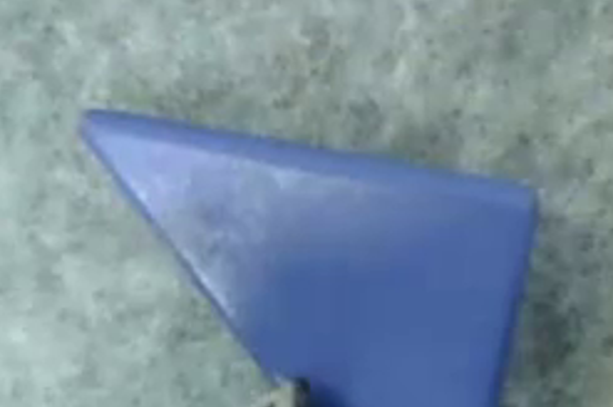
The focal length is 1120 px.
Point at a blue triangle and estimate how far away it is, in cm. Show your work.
Position in the image: (366, 274)
Edges: (262, 360), (498, 179)
Span in pixels = sqrt((498 - 262)^2 + (360 - 179)^2) = 297 px
Actual span: about 2.8 cm
Distance from the camera = focal length * actual span / span in pixels = 1120 * 2.8 / 297 = 10.6 cm
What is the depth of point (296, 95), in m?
0.111
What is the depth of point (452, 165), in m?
0.113
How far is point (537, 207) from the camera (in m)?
0.105
